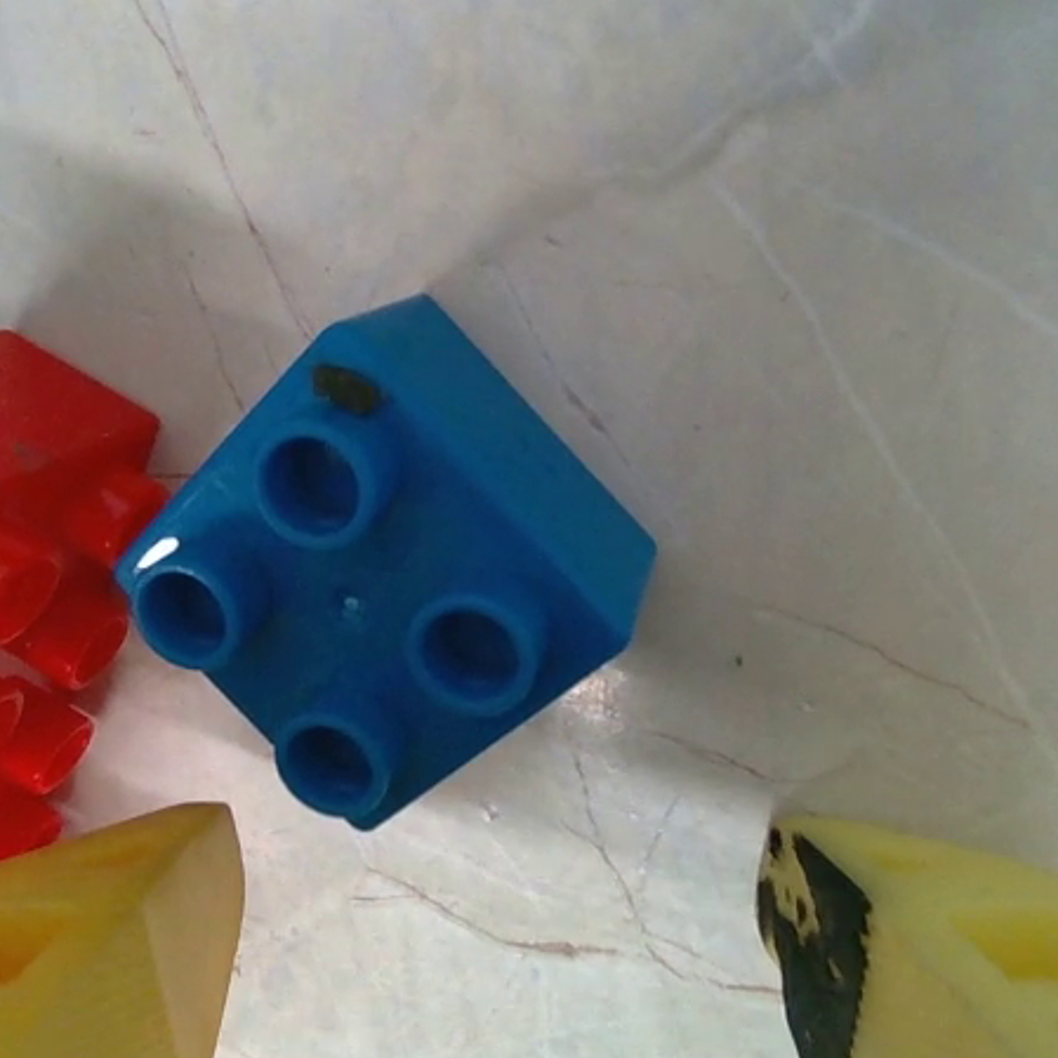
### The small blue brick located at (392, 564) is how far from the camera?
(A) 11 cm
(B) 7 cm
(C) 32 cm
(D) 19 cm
B

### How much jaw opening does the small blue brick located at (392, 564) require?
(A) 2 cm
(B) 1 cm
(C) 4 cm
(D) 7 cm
C

